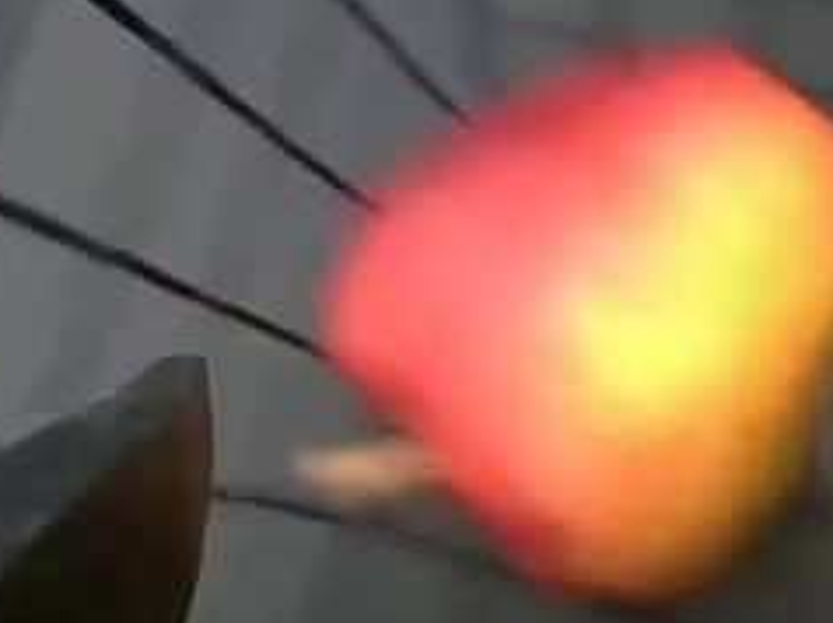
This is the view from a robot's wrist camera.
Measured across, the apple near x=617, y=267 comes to 2.7 inches.
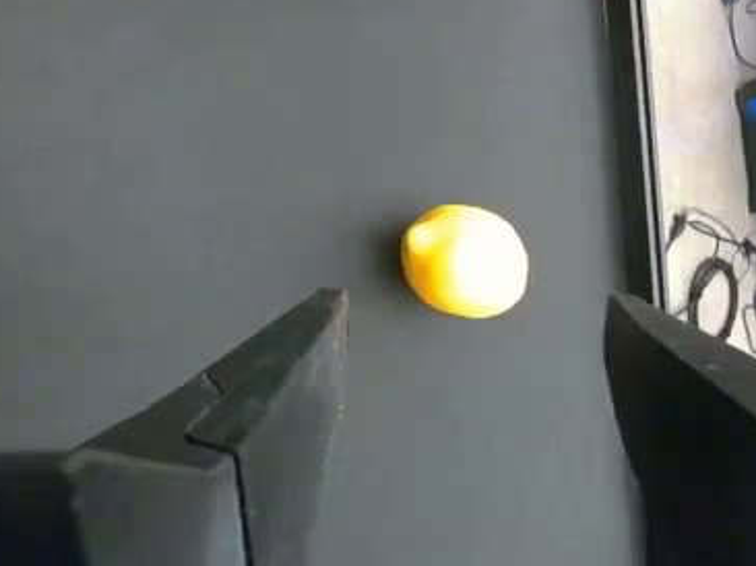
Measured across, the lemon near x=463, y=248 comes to 2.4 inches.
